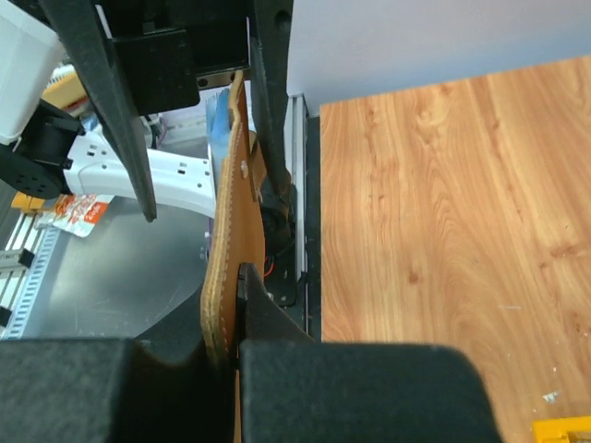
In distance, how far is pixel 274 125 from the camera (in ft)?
0.62

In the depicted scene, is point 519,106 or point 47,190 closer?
point 47,190

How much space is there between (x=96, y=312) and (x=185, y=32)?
1.720ft

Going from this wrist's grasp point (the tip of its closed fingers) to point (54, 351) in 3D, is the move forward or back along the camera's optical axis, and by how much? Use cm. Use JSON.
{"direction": "back", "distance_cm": 11.6}

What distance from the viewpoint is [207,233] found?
0.61 metres

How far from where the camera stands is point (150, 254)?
62.4 centimetres

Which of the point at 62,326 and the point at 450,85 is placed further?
the point at 450,85

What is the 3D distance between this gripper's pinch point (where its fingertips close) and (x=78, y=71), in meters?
0.11

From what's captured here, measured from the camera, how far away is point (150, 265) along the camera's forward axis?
611mm

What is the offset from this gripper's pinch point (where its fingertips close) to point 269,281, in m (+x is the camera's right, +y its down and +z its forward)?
(-0.015, 0.064, 0.395)

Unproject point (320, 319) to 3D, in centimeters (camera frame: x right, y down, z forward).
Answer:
(3.1, 12.5, 51.1)

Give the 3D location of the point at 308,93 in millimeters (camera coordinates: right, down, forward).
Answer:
(23, -235, 735)

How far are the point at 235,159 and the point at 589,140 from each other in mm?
596

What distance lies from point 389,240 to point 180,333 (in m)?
0.49

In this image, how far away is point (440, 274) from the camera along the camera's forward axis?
504 millimetres

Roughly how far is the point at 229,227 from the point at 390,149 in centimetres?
55.8

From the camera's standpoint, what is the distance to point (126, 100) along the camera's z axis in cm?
17.5

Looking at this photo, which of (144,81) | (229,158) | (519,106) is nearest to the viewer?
(229,158)

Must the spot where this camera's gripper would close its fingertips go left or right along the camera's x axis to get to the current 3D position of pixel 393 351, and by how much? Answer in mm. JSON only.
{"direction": "right", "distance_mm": 30}

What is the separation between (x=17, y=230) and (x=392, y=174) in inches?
28.01

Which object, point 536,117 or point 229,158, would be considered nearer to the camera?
point 229,158

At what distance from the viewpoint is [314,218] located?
23.53 inches

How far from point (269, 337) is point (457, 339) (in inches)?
17.15

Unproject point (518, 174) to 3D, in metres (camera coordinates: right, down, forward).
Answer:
(0.291, -0.061, 0.554)

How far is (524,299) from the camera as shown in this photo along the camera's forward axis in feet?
1.54

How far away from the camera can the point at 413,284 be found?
1.657 feet

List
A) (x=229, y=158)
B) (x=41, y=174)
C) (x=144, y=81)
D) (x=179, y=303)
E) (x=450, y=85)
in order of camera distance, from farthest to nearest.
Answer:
(x=450, y=85)
(x=179, y=303)
(x=41, y=174)
(x=144, y=81)
(x=229, y=158)
